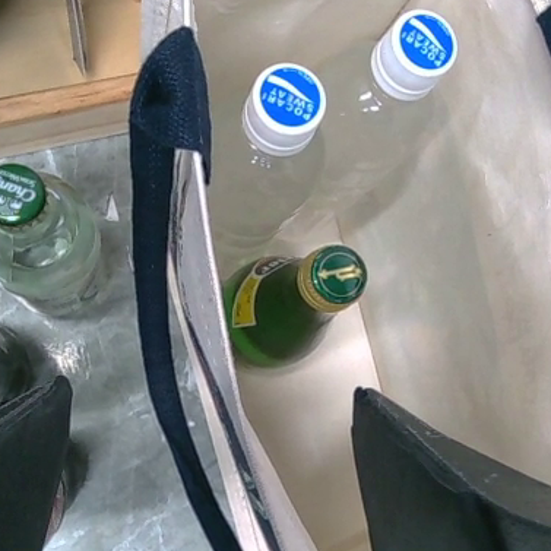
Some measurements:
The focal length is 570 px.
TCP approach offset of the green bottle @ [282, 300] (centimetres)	10
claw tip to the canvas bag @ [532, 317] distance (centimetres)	17
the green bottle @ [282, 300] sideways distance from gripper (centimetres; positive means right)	3
